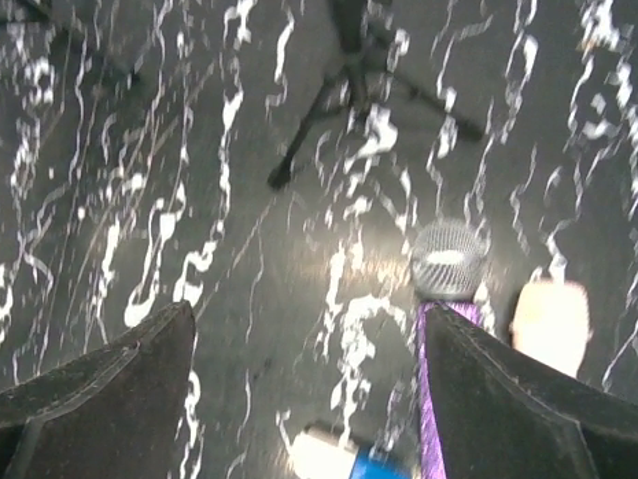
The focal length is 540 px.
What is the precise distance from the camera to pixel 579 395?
0.274 feet

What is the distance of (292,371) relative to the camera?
407 mm

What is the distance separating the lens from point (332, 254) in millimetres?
418

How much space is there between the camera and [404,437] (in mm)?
387

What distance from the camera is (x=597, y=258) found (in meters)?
0.389

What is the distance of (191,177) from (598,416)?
408 mm

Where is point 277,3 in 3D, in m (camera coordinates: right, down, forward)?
(-0.036, -0.203, 0.464)

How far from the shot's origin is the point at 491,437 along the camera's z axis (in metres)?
0.094

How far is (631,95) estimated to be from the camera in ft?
1.330

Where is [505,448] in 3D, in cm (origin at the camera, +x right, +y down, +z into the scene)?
(3.0, 3.4, 8.7)

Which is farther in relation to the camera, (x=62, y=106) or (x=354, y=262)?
(x=62, y=106)

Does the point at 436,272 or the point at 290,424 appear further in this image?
the point at 290,424

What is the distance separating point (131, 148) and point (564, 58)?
360 mm

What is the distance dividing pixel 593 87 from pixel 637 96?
0.105 feet

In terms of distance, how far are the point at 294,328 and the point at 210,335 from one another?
0.067m

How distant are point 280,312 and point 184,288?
8.1 cm

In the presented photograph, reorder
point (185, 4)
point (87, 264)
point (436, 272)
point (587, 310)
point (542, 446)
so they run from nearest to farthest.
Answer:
point (542, 446) < point (436, 272) < point (587, 310) < point (87, 264) < point (185, 4)

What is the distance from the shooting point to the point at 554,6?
427mm

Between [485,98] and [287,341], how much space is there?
0.798 feet

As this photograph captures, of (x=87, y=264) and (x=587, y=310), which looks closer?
(x=587, y=310)

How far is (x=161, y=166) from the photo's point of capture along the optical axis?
1.486 ft

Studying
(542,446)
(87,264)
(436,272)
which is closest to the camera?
(542,446)

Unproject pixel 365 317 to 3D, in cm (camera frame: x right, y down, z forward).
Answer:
(3.5, 5.9, 40.6)
